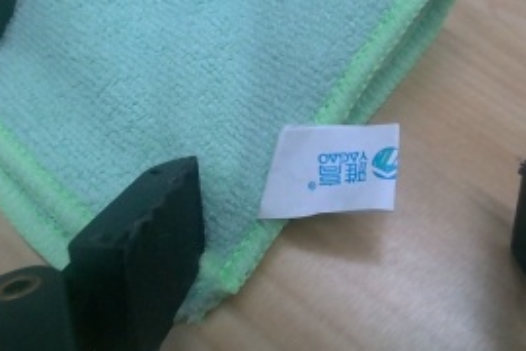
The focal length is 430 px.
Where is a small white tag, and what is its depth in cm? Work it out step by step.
Pixel: (334, 174)
Edge pixels: (329, 125), (329, 211)
Apparent size = 211 - 125 = 86 px
Physical size ≈ 2.1 cm
Depth = focal length · physical size / apparent size = 430 · 2.1 / 86 = 10.5 cm
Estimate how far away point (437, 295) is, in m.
0.098
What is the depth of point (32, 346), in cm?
5.0
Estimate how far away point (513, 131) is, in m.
0.118
